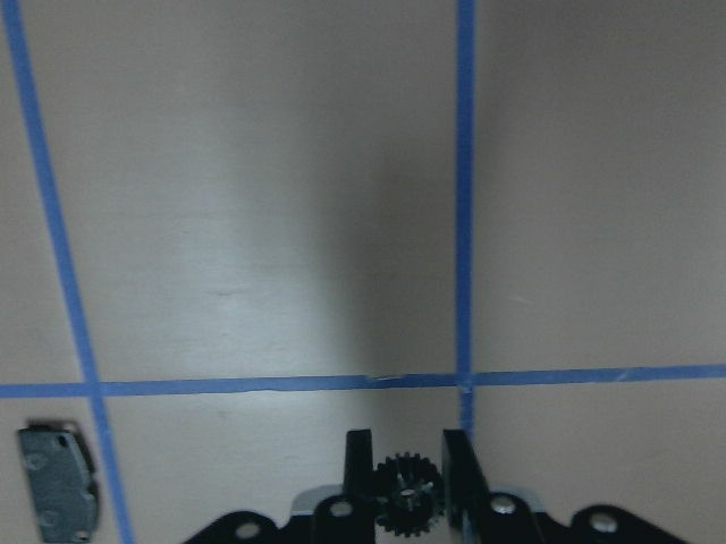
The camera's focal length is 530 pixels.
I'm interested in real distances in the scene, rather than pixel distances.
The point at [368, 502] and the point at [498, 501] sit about 0.029m from each other.
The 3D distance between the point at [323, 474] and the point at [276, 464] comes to 0.034m.
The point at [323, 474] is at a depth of 0.365m.
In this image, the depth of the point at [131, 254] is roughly 0.315m.
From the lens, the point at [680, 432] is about 0.361m away.
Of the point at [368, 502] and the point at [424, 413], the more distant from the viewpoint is the point at [424, 413].
